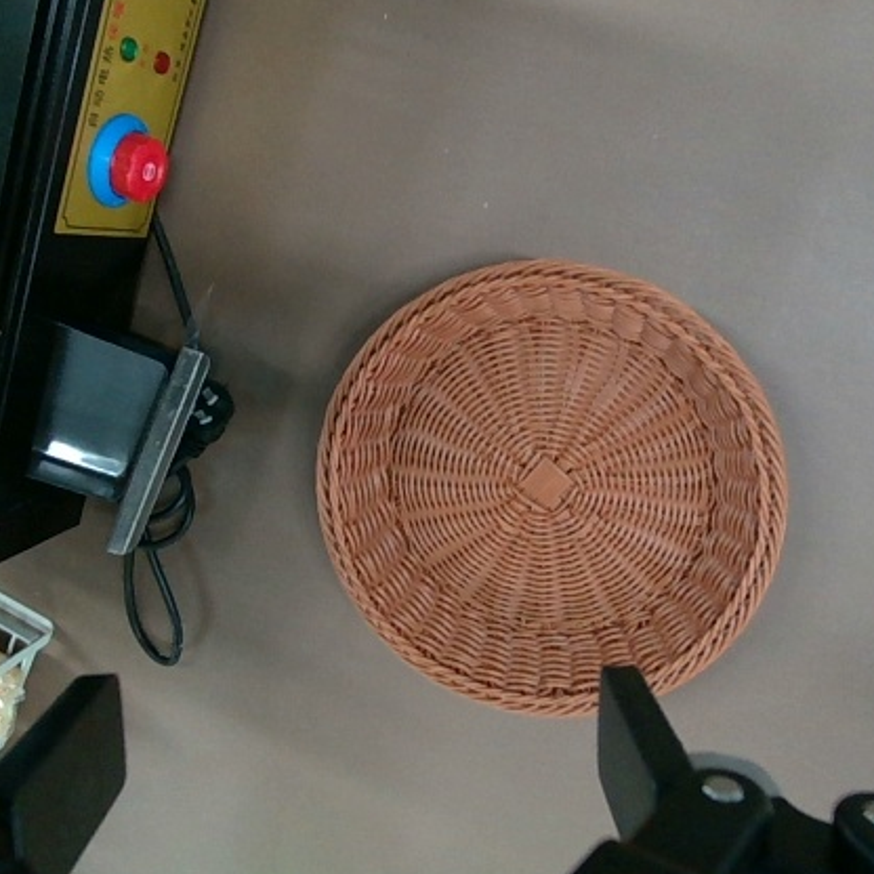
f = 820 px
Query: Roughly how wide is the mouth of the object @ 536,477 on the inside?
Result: about 10.7 inches
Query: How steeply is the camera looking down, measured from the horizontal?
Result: about 72°
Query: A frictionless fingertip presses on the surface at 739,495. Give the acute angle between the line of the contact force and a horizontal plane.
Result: about 30°
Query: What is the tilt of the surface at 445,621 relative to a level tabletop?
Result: about 44°
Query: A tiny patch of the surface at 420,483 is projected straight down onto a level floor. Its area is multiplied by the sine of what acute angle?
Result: about 89°
